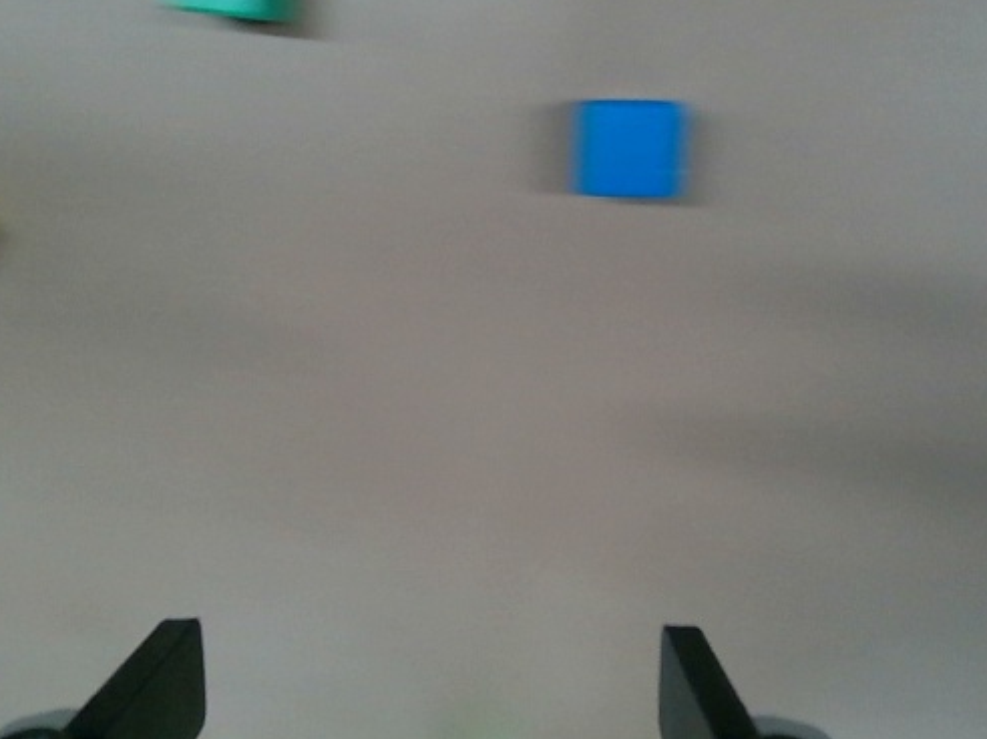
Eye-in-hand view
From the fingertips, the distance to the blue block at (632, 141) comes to 31.6 cm.
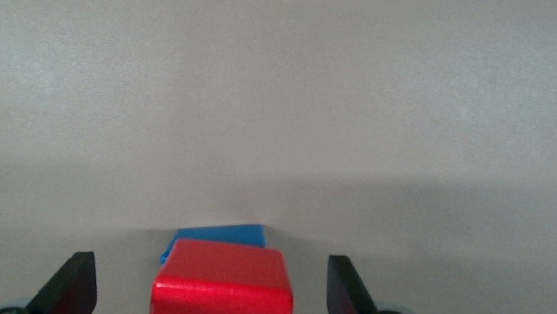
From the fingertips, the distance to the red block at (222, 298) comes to 2.2 cm.
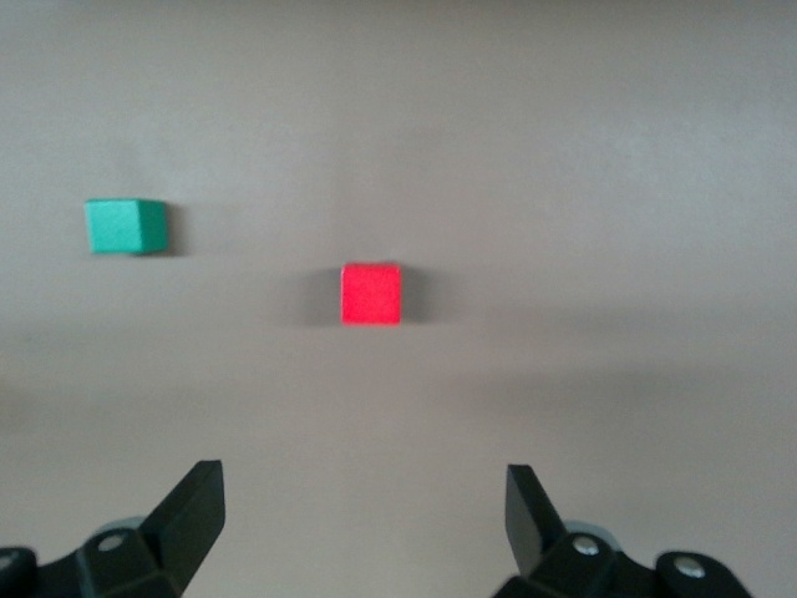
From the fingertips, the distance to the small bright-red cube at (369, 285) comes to 28.9 cm.
